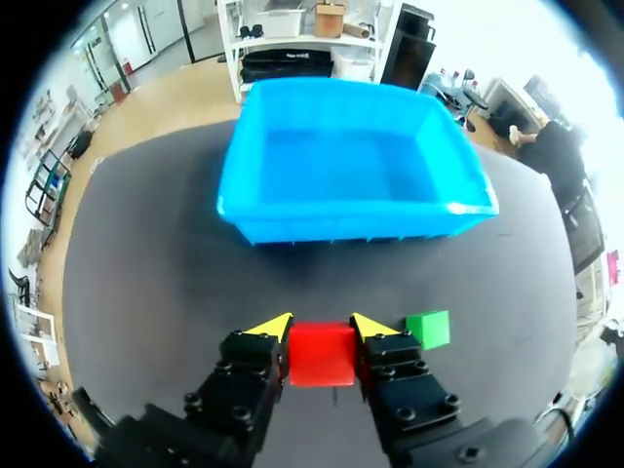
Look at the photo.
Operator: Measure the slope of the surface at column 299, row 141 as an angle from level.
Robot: around 5 deg
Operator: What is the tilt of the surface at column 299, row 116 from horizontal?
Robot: around 83 deg
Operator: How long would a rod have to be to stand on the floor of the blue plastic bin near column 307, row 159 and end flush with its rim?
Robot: around 7 centimeters
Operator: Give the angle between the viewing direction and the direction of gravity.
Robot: around 22 deg
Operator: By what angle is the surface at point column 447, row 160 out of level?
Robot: around 87 deg
